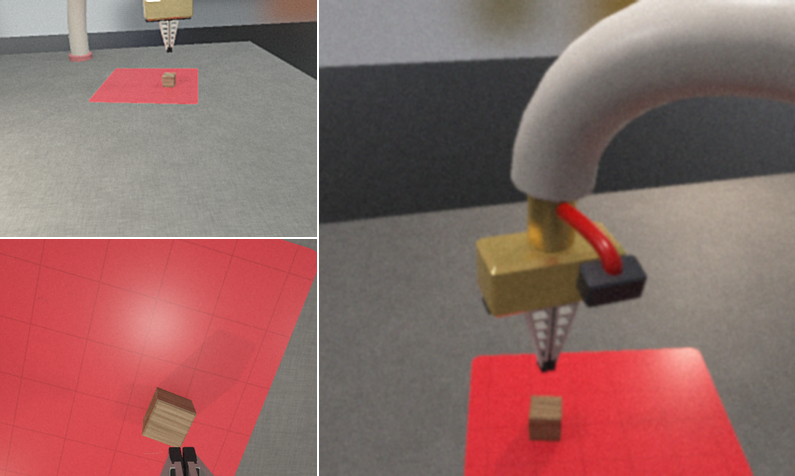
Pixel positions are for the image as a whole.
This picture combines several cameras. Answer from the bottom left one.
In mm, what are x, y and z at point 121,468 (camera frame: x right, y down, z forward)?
(-35, 107, 262)

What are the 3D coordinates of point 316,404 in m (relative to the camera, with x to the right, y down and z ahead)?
(0.144, 0.043, 0.253)

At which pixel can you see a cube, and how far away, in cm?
(168, 418), 21.6 cm

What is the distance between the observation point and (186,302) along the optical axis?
23.1cm

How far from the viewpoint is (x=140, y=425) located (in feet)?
0.830

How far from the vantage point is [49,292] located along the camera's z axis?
228 mm

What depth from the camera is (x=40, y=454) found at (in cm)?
25.7

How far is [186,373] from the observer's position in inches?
9.60

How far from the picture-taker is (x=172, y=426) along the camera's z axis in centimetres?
21.8

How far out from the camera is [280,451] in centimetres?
26.2

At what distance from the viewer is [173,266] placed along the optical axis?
8.88 inches
